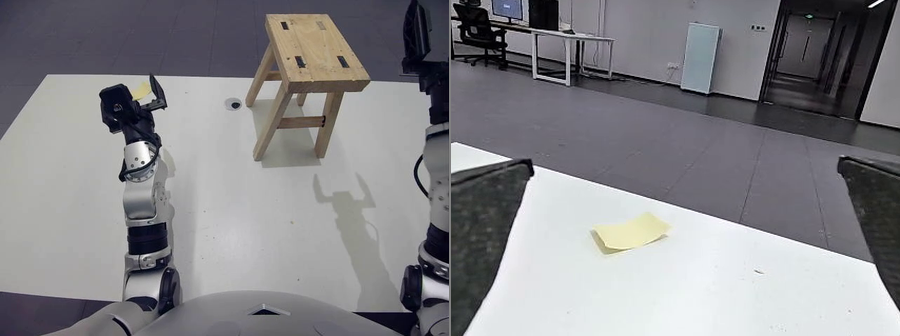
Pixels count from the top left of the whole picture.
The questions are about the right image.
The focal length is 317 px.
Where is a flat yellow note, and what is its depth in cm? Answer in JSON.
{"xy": [632, 232], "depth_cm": 45.0}
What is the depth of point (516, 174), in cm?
9.2
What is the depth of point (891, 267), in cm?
7.9
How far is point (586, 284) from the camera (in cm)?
35.3
